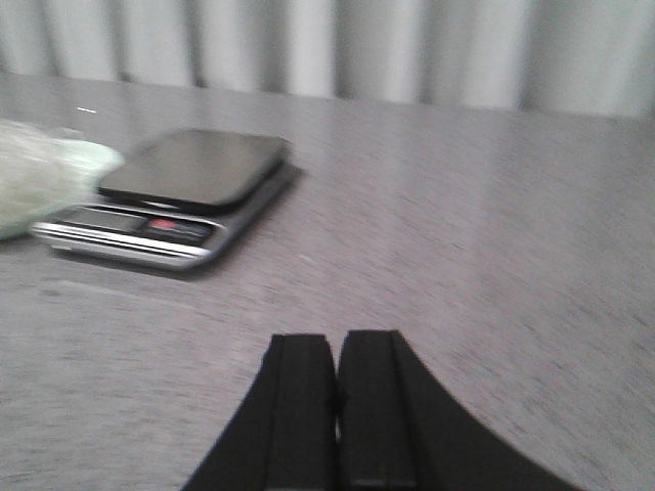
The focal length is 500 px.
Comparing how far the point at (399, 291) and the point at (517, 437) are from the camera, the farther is the point at (399, 291).
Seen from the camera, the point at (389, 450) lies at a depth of 77 mm.
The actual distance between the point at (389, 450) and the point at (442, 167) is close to 464 mm.
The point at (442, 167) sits 516 mm from the camera.
